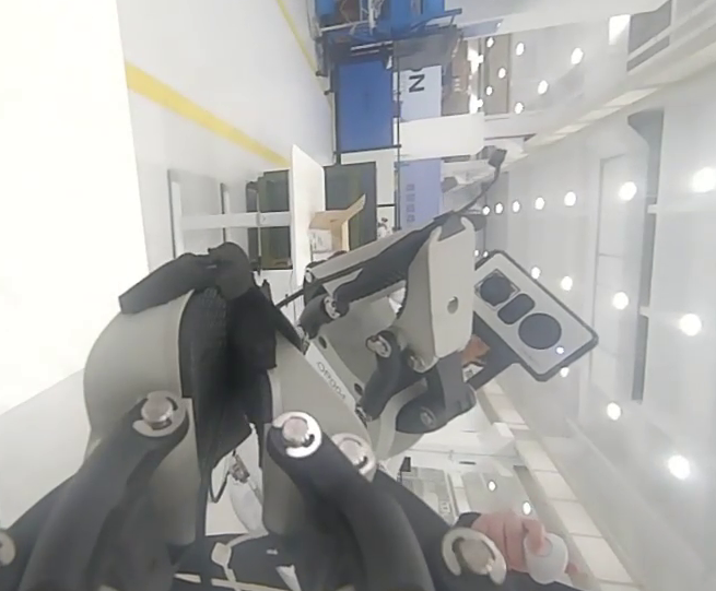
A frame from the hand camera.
Depth of pixel (268, 126) from the viewer? Measure in feet. Round it. Format: JSON -> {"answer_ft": 13}
Which one is closer to the lens, pixel (568, 125) or pixel (352, 344), in this image? Format: JSON -> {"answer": "pixel (352, 344)"}
Estimate the camera's range to pixel (549, 4). Measure in feet. Round it. Format: JSON -> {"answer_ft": 19}
Between pixel (412, 101) and pixel (248, 153), which is nearer the lens? Format: JSON -> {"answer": "pixel (248, 153)"}
Depth reading at pixel (520, 146)? Measure in feet. Round it. Format: JSON -> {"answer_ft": 24}
Kindly provide the distance between pixel (352, 344) and pixel (268, 126). Measure in feet. Round it. Format: JSON -> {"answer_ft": 13}
